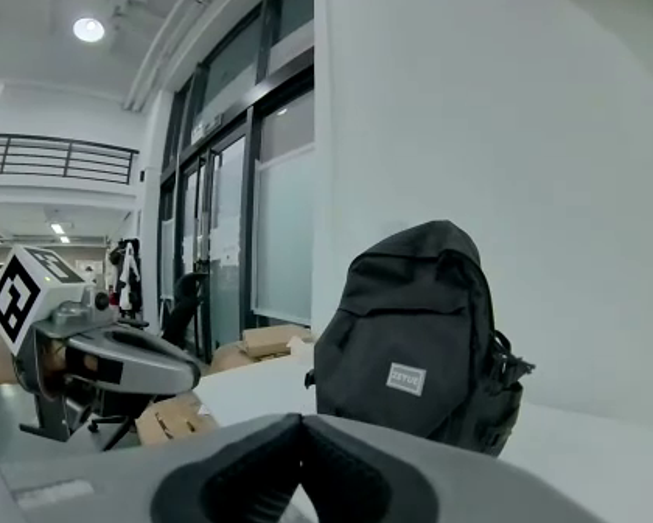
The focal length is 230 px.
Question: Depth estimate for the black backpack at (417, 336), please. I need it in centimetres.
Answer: Roughly 28.2 centimetres from the viewpoint.

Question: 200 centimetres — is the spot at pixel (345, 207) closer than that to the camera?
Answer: Yes.

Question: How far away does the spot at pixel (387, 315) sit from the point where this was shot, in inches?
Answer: Close to 13.2 inches.

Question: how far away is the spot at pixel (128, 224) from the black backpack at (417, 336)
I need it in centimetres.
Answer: They're about 550.5 centimetres apart.

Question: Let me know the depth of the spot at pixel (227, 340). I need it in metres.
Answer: The camera is 1.970 metres from the spot at pixel (227, 340).

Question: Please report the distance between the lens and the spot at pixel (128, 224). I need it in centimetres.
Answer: It's 383.7 centimetres away.

